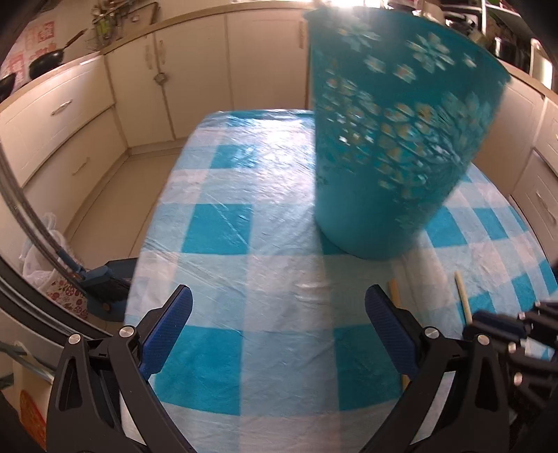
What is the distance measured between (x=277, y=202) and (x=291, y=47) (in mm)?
925

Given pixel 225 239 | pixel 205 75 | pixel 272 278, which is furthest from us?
pixel 205 75

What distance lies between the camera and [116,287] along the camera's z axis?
1.225ft

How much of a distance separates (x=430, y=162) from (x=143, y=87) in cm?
126.2

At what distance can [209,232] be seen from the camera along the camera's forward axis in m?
0.171

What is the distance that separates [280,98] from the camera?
90.7 centimetres

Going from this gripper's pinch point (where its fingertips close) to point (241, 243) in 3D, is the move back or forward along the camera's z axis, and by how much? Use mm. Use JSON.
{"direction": "forward", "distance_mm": 34}

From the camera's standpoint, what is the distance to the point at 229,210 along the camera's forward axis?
18.7 centimetres

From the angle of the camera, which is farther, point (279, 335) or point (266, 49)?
point (266, 49)

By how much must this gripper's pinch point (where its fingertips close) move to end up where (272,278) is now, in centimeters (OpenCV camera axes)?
(-0.3, 0.1, 1.4)

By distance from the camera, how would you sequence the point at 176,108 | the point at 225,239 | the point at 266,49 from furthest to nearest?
the point at 176,108 → the point at 266,49 → the point at 225,239

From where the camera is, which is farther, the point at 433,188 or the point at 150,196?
the point at 150,196

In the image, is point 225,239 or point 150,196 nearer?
point 225,239

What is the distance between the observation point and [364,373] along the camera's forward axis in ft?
0.324

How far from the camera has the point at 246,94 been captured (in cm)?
89.1

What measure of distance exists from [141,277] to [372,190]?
0.172 meters

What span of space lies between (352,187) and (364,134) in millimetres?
35

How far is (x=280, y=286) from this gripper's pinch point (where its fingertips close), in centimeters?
1.2

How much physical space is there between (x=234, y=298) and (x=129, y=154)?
4.752 feet

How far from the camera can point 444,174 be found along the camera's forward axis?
0.274 ft

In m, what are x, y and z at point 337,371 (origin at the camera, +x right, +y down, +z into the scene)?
(0.035, 0.085, 0.102)

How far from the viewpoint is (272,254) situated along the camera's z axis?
0.518ft

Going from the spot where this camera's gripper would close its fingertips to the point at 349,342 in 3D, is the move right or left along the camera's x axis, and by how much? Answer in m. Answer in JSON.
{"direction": "right", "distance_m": 0.045}

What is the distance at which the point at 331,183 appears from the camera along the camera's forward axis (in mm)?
131

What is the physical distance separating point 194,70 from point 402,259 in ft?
3.631

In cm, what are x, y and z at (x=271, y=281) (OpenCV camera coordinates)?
(-0.4, 3.7, 14.3)

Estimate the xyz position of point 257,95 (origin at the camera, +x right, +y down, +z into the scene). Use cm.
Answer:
(-9.7, -63.6, 90.0)
